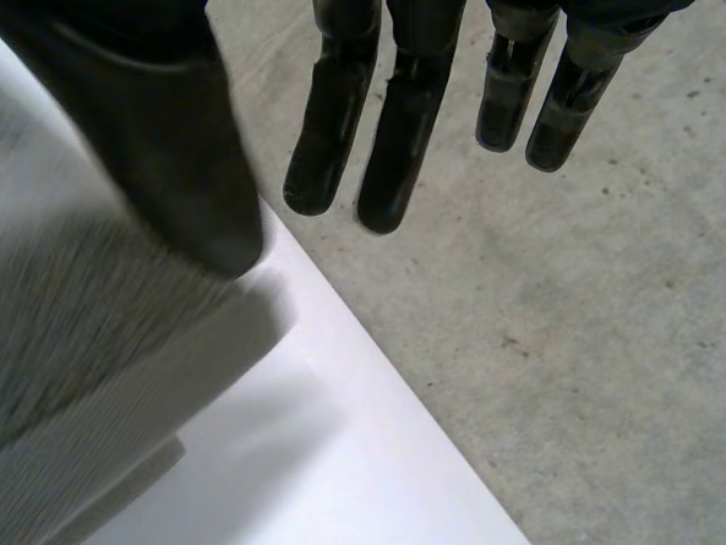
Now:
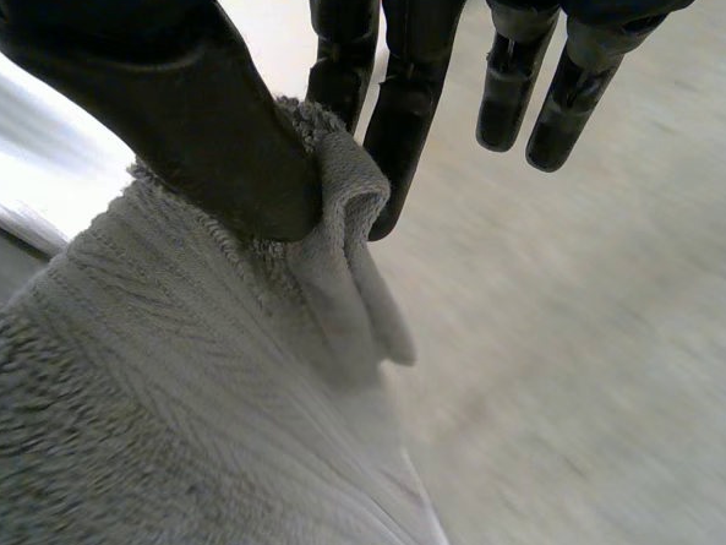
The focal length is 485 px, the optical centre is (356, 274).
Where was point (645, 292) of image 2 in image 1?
out of view
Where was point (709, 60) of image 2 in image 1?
out of view
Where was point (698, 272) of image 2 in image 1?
out of view
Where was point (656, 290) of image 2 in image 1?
out of view
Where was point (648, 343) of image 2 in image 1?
out of view
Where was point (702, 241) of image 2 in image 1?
out of view
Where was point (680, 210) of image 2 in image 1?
out of view
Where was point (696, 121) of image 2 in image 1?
out of view
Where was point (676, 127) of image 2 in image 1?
out of view
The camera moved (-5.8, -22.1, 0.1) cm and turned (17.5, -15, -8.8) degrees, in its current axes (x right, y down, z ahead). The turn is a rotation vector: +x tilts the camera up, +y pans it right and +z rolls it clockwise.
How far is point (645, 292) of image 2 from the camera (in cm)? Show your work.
In image 1: out of view, so can't triangulate
Depth by eye ≈ 53.4 cm
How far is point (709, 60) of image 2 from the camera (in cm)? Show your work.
In image 1: out of view, so can't triangulate
Depth by eye ≈ 58.8 cm
